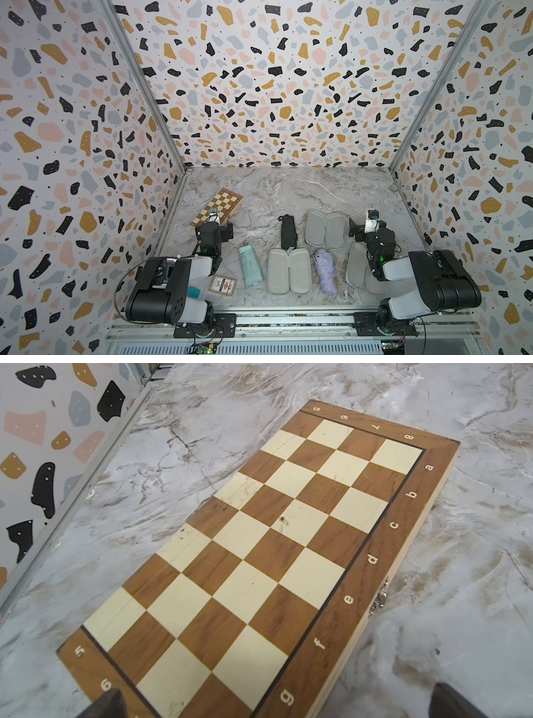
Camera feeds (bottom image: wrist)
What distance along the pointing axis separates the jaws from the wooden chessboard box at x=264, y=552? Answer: 0.084 metres
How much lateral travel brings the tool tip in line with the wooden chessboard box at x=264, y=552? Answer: left: 0.009 metres
